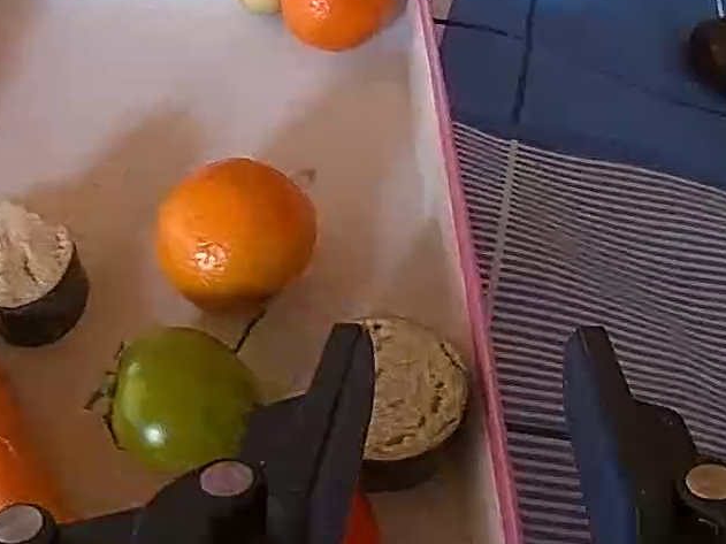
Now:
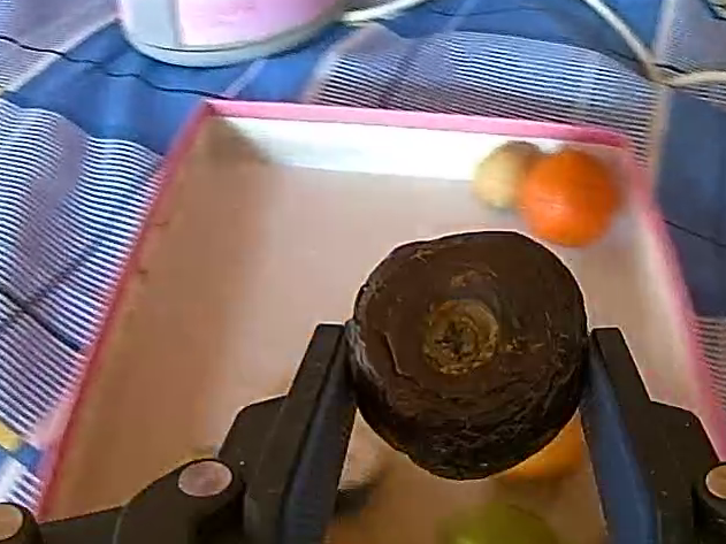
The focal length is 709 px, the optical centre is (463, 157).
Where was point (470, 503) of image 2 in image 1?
[178, 334]
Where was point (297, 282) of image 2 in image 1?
[45, 105]
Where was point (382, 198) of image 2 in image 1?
[143, 14]
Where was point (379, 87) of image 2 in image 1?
out of view
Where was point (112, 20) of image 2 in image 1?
out of view
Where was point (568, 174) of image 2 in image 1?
out of view
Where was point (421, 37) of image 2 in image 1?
out of view
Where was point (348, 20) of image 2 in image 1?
out of view
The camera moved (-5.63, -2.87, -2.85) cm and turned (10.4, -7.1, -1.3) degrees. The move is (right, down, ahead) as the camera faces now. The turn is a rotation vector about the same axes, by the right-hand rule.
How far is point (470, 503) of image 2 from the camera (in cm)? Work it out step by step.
Same point in image 1: (178, 334)
Lens distortion: too large to triangulate
Depth by eye ≈ 19.4 cm
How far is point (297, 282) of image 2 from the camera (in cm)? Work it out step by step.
Same point in image 1: (45, 105)
Lens distortion: too large to triangulate
Depth by eye ≈ 25.6 cm
